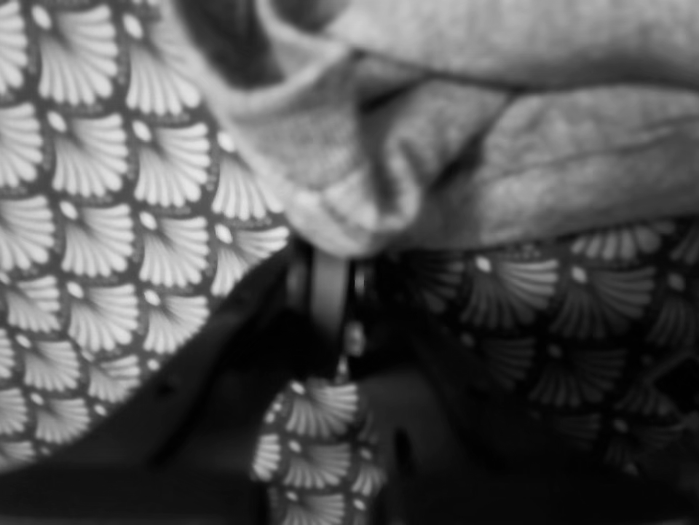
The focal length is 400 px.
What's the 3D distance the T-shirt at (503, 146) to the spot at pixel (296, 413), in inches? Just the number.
4.2
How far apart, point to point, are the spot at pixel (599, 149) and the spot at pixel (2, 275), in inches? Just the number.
7.5
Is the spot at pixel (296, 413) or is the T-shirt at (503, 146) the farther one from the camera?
spot at pixel (296, 413)
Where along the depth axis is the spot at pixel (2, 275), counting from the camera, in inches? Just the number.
5.1
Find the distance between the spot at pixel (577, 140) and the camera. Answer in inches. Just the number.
4.0
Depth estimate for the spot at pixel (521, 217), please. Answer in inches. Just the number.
4.1
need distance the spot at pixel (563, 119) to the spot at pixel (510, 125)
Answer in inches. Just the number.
0.6
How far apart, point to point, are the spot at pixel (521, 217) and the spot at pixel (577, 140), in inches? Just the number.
0.9
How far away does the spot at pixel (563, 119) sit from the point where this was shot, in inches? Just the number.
4.0
